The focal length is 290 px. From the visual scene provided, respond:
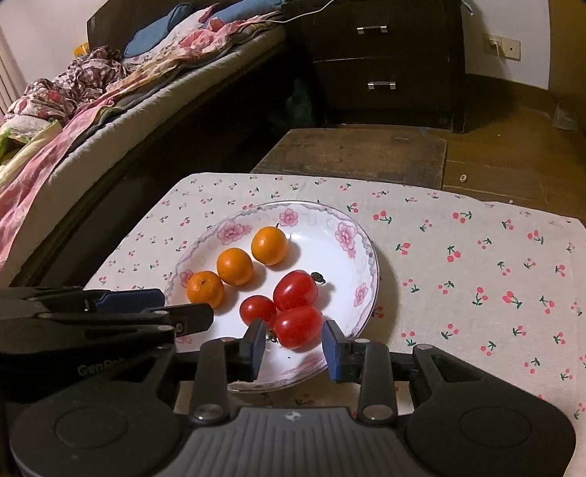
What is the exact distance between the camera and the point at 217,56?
58.5 centimetres

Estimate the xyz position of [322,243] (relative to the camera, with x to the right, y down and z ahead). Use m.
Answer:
(0.027, 0.005, 0.266)

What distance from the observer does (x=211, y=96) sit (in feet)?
1.91

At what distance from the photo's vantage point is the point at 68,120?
0.49m

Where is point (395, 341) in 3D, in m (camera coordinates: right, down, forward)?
(0.077, 0.076, 0.196)

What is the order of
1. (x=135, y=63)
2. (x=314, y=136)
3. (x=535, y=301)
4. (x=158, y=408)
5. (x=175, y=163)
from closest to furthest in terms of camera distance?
1. (x=158, y=408)
2. (x=535, y=301)
3. (x=314, y=136)
4. (x=175, y=163)
5. (x=135, y=63)

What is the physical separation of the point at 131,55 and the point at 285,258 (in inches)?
57.56

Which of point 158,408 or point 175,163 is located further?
point 175,163

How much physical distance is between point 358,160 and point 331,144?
7.0 cm

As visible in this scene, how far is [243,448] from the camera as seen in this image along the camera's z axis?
43mm

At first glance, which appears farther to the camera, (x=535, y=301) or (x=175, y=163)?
(x=175, y=163)

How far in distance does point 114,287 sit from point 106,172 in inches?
8.15

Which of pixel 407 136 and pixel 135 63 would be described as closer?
pixel 407 136

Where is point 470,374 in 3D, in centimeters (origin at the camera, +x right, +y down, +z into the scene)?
(5.1, 3.8, 6.4)

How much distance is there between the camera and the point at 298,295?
0.21 meters

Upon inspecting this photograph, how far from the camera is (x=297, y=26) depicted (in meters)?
0.76

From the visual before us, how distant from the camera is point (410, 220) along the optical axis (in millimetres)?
267

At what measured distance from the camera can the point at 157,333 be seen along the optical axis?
0.350 ft

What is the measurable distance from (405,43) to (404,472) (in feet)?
3.18

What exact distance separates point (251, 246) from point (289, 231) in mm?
45

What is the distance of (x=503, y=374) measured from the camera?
14.8 cm

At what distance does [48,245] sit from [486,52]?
150.6 centimetres

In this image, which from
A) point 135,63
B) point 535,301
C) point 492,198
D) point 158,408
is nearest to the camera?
point 158,408
